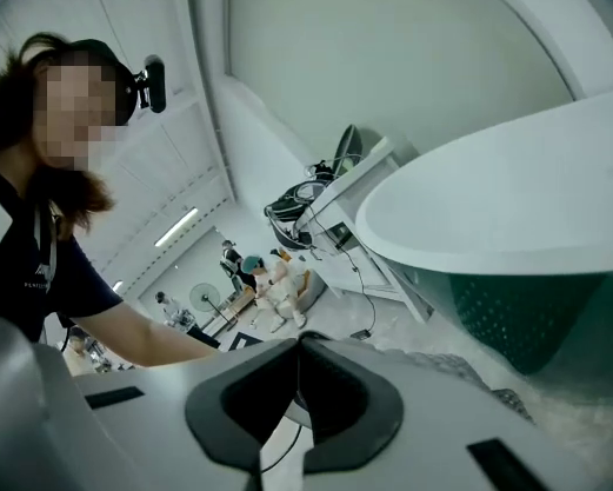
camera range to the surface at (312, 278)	2.0m.
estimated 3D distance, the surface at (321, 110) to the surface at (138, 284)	6.4m.
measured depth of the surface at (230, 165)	3.2m.
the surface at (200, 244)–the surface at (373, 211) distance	5.5m.
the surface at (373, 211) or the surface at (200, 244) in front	The surface at (373, 211).
